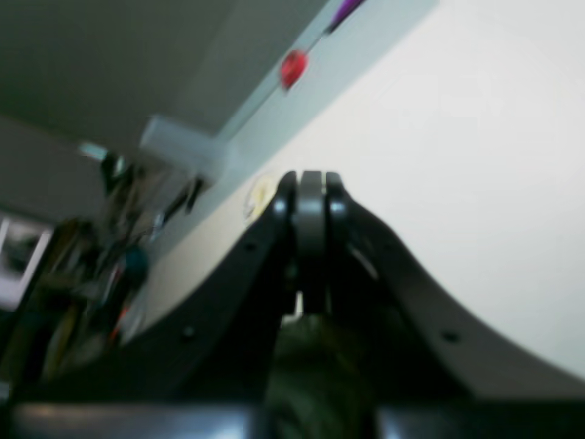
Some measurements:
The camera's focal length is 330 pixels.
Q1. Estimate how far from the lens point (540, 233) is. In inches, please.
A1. 6.7 inches

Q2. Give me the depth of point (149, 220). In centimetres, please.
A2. 95.9 centimetres

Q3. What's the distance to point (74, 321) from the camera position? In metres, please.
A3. 1.198 metres

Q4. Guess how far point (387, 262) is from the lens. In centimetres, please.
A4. 7.5 centimetres

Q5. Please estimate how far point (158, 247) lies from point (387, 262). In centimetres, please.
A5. 79.8 centimetres

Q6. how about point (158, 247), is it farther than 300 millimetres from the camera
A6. yep

